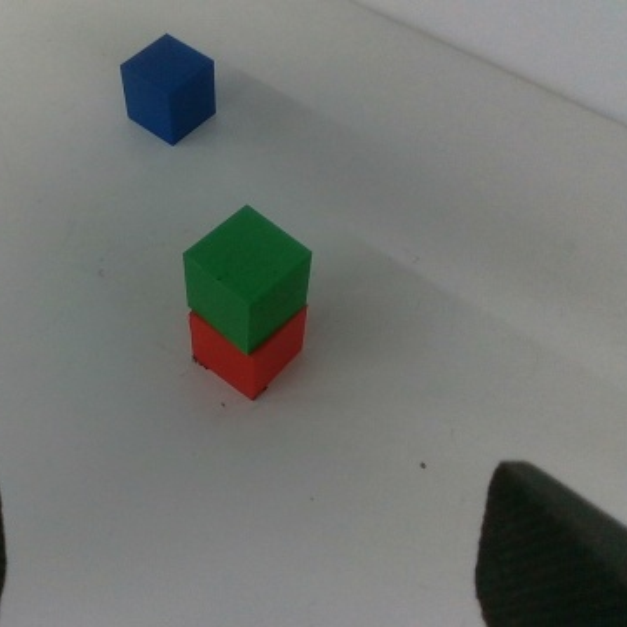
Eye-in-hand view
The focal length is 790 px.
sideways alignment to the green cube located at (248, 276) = Right: 1.7 centimeters.
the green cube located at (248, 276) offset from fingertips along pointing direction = 27.7 centimeters.
